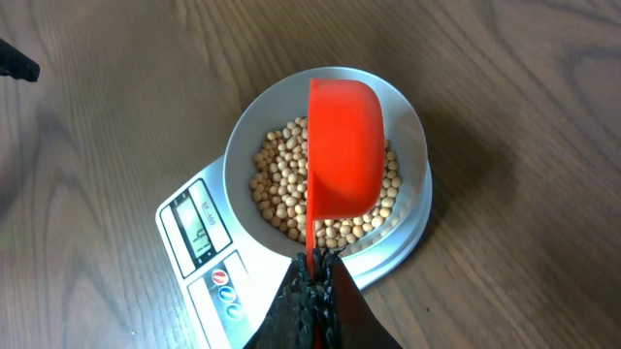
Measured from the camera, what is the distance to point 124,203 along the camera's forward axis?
1.038ft

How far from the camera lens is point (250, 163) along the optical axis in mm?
213

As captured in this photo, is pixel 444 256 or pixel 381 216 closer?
pixel 381 216

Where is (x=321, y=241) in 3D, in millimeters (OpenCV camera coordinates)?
(9, 44, 200)

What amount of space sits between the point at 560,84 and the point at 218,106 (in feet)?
0.964

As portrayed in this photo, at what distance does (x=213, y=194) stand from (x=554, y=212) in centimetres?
25.2

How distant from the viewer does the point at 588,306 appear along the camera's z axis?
0.631 feet

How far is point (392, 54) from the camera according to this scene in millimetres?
283

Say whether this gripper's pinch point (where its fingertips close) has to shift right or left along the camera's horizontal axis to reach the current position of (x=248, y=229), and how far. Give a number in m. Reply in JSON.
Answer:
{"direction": "left", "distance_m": 0.034}

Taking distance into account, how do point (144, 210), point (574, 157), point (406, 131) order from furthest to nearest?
point (144, 210), point (574, 157), point (406, 131)

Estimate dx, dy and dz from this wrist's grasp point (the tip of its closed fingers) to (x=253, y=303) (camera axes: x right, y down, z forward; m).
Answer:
(-0.039, 0.061, 0.135)

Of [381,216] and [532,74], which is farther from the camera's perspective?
[532,74]

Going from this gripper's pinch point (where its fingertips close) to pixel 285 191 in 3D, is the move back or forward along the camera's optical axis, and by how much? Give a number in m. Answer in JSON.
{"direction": "forward", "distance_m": 0.119}

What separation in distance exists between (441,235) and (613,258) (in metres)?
0.100

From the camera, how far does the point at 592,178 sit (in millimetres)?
212

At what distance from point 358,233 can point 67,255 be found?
30.4 centimetres

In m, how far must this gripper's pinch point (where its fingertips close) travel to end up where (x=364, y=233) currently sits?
0.112

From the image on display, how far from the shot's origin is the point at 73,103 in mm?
386

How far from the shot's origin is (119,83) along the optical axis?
1.222ft

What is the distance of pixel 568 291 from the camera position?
197 millimetres

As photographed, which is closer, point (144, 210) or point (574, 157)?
point (574, 157)

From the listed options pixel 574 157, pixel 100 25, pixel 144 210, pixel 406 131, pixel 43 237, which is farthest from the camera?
pixel 100 25

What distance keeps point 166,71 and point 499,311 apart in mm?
385

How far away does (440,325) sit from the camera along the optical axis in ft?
0.691

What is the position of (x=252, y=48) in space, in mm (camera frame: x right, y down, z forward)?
(-58, -130, 331)

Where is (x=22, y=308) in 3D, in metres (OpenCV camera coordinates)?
(-0.284, 0.136, 0.312)

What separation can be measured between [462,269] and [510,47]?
0.602ft
